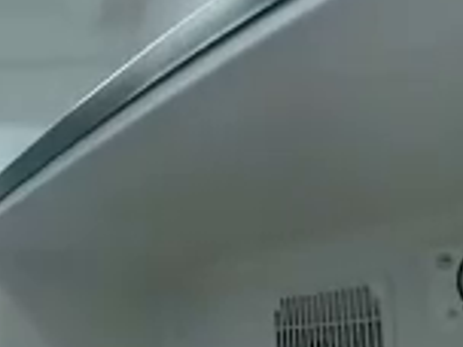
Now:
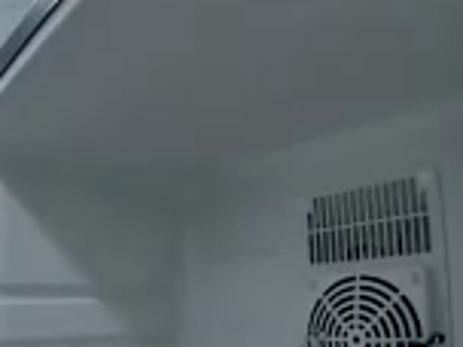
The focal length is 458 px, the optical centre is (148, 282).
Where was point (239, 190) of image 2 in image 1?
[214, 286]
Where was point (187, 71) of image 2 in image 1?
[169, 209]
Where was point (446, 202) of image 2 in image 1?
[396, 309]
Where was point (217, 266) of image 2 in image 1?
out of view
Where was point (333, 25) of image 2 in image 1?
[294, 182]
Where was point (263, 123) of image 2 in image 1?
[235, 239]
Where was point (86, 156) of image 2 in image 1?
[77, 261]
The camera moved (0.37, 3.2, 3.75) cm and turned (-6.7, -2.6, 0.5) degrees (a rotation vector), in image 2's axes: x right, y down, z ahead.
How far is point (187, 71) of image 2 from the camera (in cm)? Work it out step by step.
In image 1: (169, 209)
Lens distortion: too large to triangulate
Depth by eye ≈ 21.4 cm
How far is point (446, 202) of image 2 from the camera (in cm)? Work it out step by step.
In image 1: (396, 309)
Lens distortion: too large to triangulate
Depth by eye ≈ 24.5 cm
